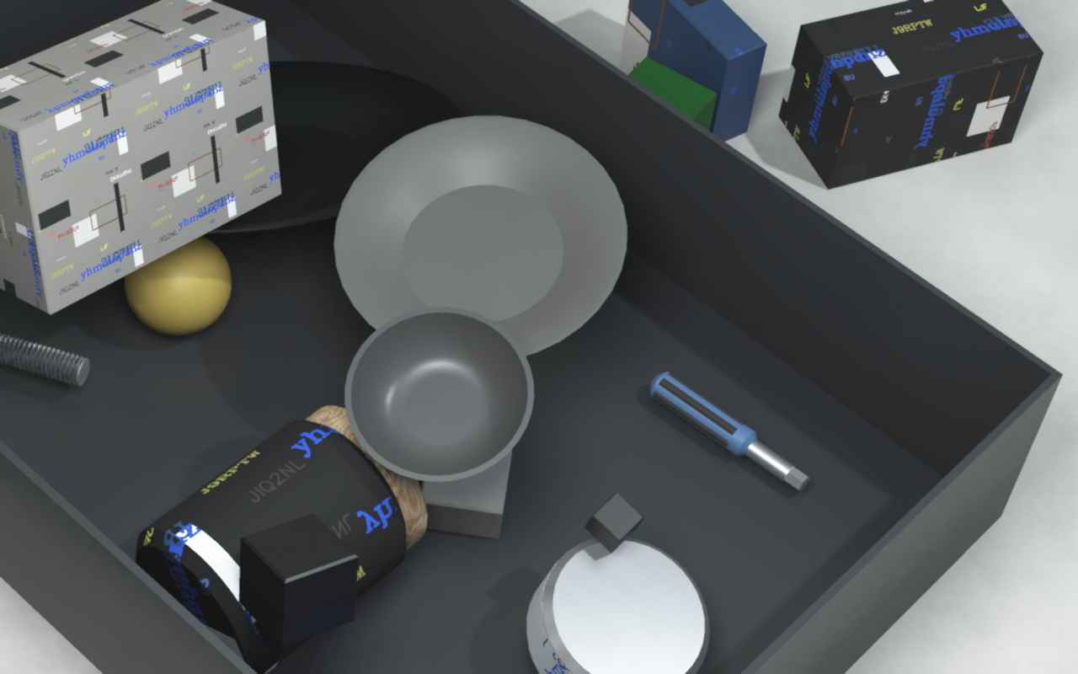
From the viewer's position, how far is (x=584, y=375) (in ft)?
3.920

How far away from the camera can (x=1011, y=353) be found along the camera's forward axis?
1.082 metres

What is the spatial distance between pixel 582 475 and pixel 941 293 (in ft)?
0.688

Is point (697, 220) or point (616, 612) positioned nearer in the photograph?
point (616, 612)

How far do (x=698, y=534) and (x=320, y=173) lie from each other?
11.58 inches

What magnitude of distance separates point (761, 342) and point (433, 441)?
9.74 inches

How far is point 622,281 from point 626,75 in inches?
4.95

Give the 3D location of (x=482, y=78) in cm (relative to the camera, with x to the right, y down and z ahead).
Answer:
(-3.3, -15.0, 126.9)

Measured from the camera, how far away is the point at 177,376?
116.8 cm

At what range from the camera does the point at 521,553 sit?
1.115 meters

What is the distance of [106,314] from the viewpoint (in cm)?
119.1

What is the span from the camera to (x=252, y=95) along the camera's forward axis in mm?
1102

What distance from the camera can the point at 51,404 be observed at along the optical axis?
3.768 ft

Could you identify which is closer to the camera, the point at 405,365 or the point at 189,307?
the point at 405,365

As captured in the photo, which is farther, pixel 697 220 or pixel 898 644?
pixel 697 220

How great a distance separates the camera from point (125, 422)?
3.758ft

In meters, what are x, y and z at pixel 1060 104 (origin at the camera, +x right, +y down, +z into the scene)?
(0.329, -0.147, 1.377)
